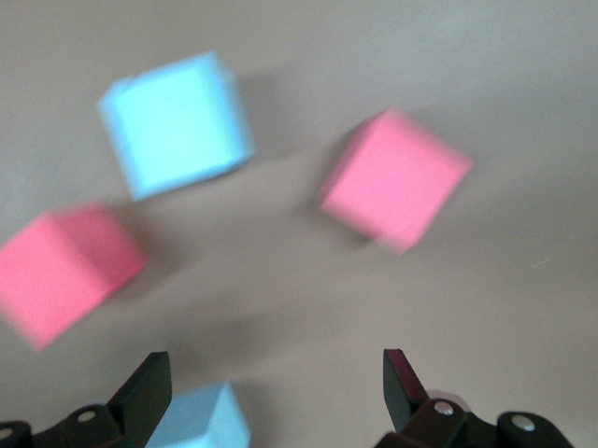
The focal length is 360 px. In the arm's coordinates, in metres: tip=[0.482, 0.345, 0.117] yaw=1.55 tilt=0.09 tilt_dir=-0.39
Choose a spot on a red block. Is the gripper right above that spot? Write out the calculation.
Red block: pixel (73, 256)
Going straight down, the gripper lands at: (290, 271)
Error right in the picture ≈ -0.130 m
Error up in the picture ≈ 0.030 m
Picture right, in the arm's axes = (cos(yaw), sin(yaw)) = (cos(1.55), sin(1.55)) = (0.021, 1.000)
Picture up, in the arm's axes = (-sin(yaw), cos(yaw)) = (-1.000, 0.021)
Move = error right × picture right + error up × picture up = -0.130 × (0.021, 1.000) + 0.030 × (-1.000, 0.021) = (-0.033, -0.129) m
Goal = tip + move = (0.482, 0.345) + (-0.033, -0.129) = (0.449, 0.216) m
Distance to move = √((-0.033)² + (-0.129)²) = 0.133 m
Lined up (within 0.02 m)? 0.133 ≥ 0.02, so no
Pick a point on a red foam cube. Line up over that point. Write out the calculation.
Red foam cube: pixel (395, 176)
Going straight down, the gripper lands at: (290, 271)
Error right in the picture ≈ 0.065 m
Error up in the picture ≈ 0.076 m
Picture right, in the arm's axes = (cos(yaw), sin(yaw)) = (cos(1.55), sin(1.55)) = (0.021, 1.000)
Picture up, in the arm's axes = (-sin(yaw), cos(yaw)) = (-1.000, 0.021)
Move = error right × picture right + error up × picture up = 0.065 × (0.021, 1.000) + 0.076 × (-1.000, 0.021) = (-0.075, 0.067) m
Goal = tip + move = (0.482, 0.345) + (-0.075, 0.067) = (0.407, 0.412) m
Distance to move = √((-0.075)² + 0.067²) = 0.101 m
Already lined up (within 0.02 m)? 0.101 ≥ 0.02, so no
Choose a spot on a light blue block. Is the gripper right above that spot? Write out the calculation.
Light blue block: pixel (175, 121)
Going straight down, the gripper lands at: (290, 271)
Error right in the picture ≈ -0.060 m
Error up in the picture ≈ 0.109 m
Picture right, in the arm's axes = (cos(yaw), sin(yaw)) = (cos(1.55), sin(1.55)) = (0.021, 1.000)
Picture up, in the arm's axes = (-sin(yaw), cos(yaw)) = (-1.000, 0.021)
Move = error right × picture right + error up × picture up = -0.060 × (0.021, 1.000) + 0.109 × (-1.000, 0.021) = (-0.110, -0.058) m
Goal = tip + move = (0.482, 0.345) + (-0.110, -0.058) = (0.372, 0.287) m
Distance to move = √((-0.110)² + (-0.058)²) = 0.124 m
Lined up (within 0.02 m)? 0.124 ≥ 0.02, so no
